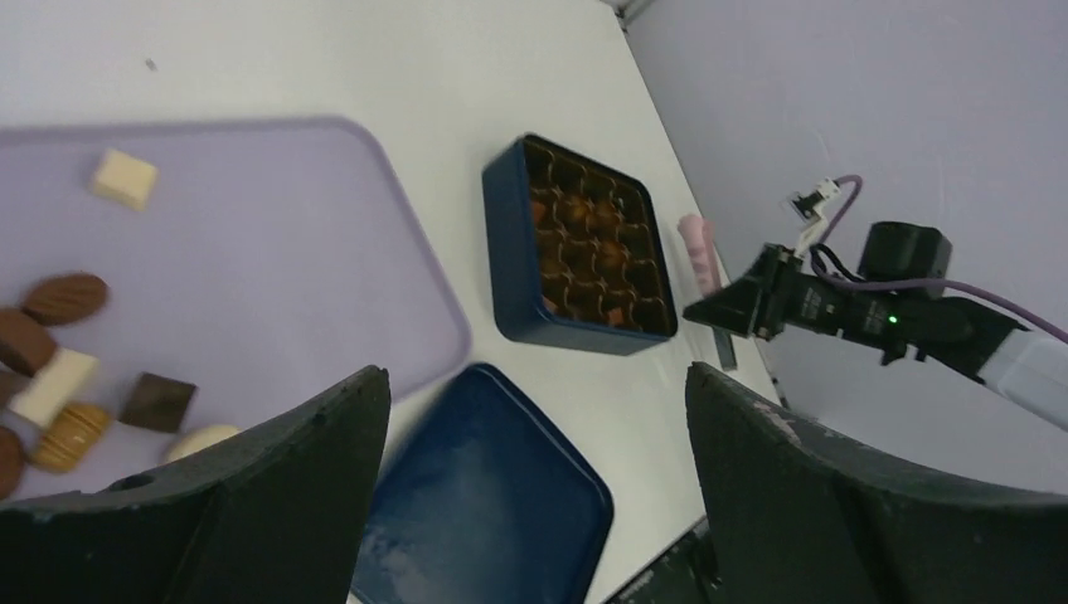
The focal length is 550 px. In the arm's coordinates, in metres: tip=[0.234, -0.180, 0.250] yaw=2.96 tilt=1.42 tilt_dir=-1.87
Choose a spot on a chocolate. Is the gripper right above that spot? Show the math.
Chocolate: pixel (158, 403)
Spot straight below the gripper: (280, 489)
Error right in the picture ≈ -0.073 m
Error up in the picture ≈ 0.031 m
Picture right, in the arm's axes = (cos(yaw), sin(yaw)) = (cos(2.96), sin(2.96)) = (-0.984, 0.181)
Picture up, in the arm's axes = (-sin(yaw), cos(yaw)) = (-0.181, -0.984)
Move = error right * picture right + error up * picture up = -0.073 * (-0.984, 0.181) + 0.031 * (-0.181, -0.984) = (0.066, -0.044) m
Target = tip + move = (0.234, -0.180) + (0.066, -0.044) = (0.300, -0.224) m
Length of the move = sqrt(0.066^2 + (-0.044)^2) = 0.079 m
Lined up (within 0.02 m)? 0.079 >= 0.02, so no
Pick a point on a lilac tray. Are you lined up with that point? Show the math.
Lilac tray: pixel (272, 273)
Spot straight below the gripper: (280, 489)
Error right in the picture ≈ -0.034 m
Error up in the picture ≈ 0.132 m
Picture right, in the arm's axes = (cos(yaw), sin(yaw)) = (cos(2.96), sin(2.96)) = (-0.984, 0.181)
Picture up, in the arm's axes = (-sin(yaw), cos(yaw)) = (-0.181, -0.984)
Move = error right * picture right + error up * picture up = -0.034 * (-0.984, 0.181) + 0.132 * (-0.181, -0.984) = (0.010, -0.136) m
Target = tip + move = (0.234, -0.180) + (0.010, -0.136) = (0.244, -0.316) m
Length of the move = sqrt(0.010^2 + (-0.136)^2) = 0.136 m
Lined up (within 0.02 m)? 0.136 >= 0.02, so no
